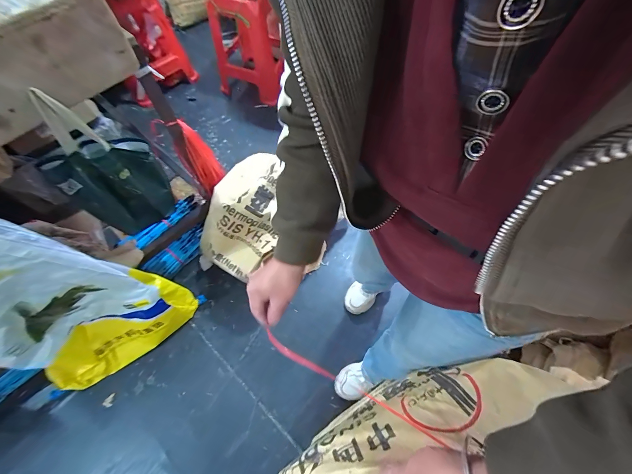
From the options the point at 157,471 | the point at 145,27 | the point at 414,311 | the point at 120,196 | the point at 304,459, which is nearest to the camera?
the point at 304,459

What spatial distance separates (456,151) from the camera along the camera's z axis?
14.2 centimetres

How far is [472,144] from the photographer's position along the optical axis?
0.462ft

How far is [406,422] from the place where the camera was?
1.173 ft

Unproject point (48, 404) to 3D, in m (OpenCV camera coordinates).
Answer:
(-0.990, 0.617, 1.009)

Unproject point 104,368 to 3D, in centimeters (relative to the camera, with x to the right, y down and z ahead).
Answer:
(-77.0, 47.9, 99.5)

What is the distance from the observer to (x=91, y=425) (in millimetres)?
939

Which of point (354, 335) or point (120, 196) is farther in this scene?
point (354, 335)

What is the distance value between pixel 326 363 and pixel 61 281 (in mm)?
817

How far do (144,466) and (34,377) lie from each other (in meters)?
0.545

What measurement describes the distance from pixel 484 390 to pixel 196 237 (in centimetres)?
110.7

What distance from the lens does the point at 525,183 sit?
0.122m

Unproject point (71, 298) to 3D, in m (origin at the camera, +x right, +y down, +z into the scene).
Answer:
(-0.697, 0.175, 0.778)

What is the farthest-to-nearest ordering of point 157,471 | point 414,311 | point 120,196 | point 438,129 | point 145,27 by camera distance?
point 145,27 > point 157,471 > point 120,196 > point 414,311 > point 438,129

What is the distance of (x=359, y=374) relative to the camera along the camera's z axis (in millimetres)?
903

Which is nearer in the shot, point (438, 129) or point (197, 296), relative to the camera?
point (438, 129)

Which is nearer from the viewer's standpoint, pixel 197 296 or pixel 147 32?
pixel 197 296

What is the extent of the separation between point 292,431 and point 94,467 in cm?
64.6

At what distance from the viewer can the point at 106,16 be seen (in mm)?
503

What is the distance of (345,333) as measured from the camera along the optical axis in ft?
3.428

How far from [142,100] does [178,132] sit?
47.60 inches

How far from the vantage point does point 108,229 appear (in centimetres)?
130.1

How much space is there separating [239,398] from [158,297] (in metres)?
0.444
